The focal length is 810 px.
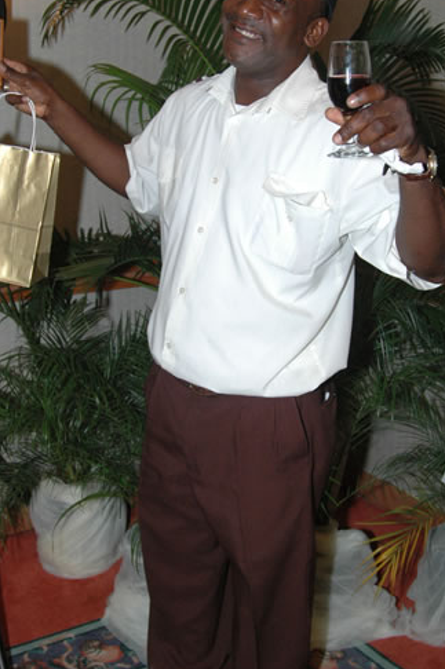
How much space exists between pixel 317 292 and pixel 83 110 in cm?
148

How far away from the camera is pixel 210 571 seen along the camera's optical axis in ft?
5.87

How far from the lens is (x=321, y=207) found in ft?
4.72

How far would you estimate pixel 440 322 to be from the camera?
2125 mm

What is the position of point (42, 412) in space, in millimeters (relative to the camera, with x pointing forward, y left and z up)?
(2206, 490, -211)

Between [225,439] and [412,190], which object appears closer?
[412,190]

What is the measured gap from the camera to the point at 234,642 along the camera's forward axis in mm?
1823

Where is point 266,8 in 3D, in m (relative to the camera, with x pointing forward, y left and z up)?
(1.46, -0.08, 0.59)

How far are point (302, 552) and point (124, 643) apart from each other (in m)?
0.83

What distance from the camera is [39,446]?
247cm

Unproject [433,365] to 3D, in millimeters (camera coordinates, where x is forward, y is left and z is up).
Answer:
(2175, -560, -82)

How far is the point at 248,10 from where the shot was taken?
145 cm

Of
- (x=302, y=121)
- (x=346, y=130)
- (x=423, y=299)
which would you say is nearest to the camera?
(x=346, y=130)

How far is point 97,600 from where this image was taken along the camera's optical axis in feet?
8.09

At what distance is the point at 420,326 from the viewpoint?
6.94 ft

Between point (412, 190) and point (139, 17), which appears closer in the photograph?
point (412, 190)

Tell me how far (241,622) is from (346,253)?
0.84 metres

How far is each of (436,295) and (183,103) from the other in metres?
0.91

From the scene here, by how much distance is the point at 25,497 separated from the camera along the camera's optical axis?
258 centimetres

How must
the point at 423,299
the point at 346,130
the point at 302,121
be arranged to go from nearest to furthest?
1. the point at 346,130
2. the point at 302,121
3. the point at 423,299

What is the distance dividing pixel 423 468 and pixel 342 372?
0.34 meters

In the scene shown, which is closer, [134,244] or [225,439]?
[225,439]

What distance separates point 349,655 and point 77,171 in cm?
172
